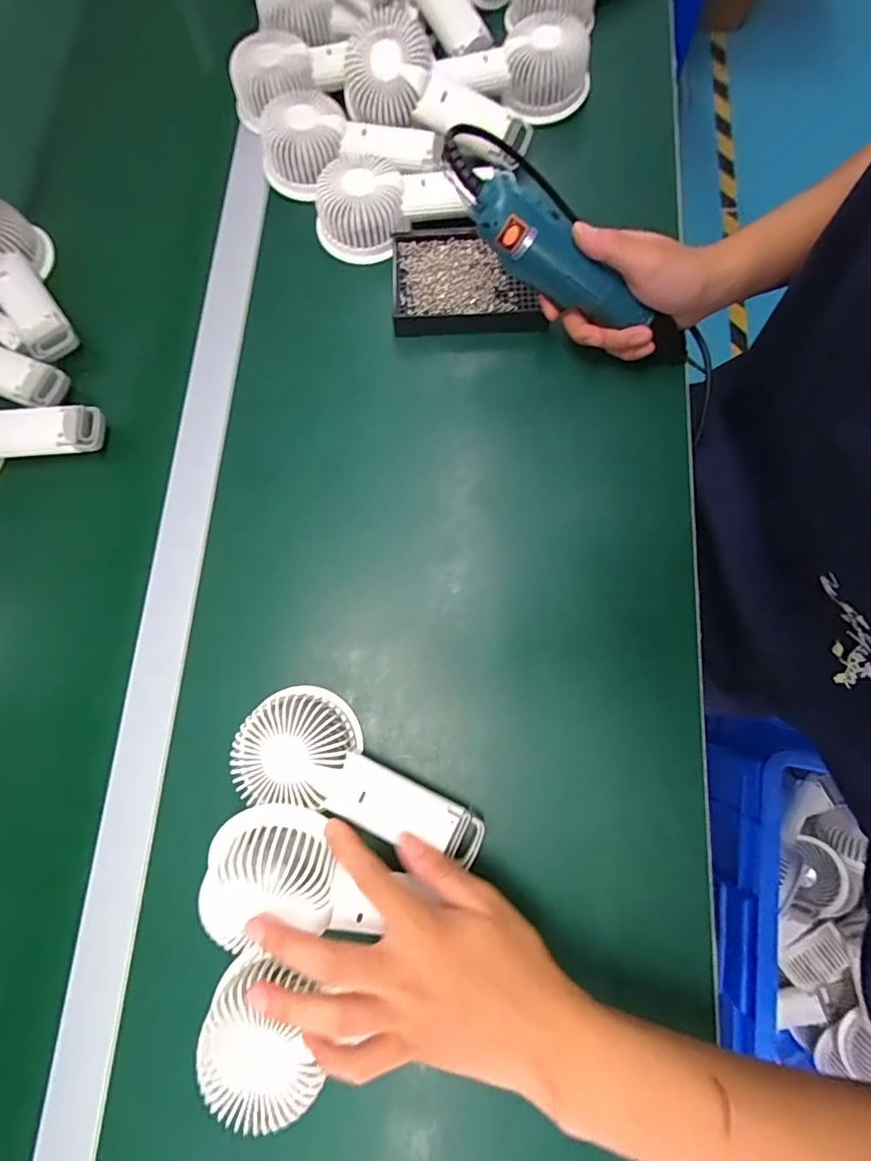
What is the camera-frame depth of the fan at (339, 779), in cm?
32.8
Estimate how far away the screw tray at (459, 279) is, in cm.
42.6
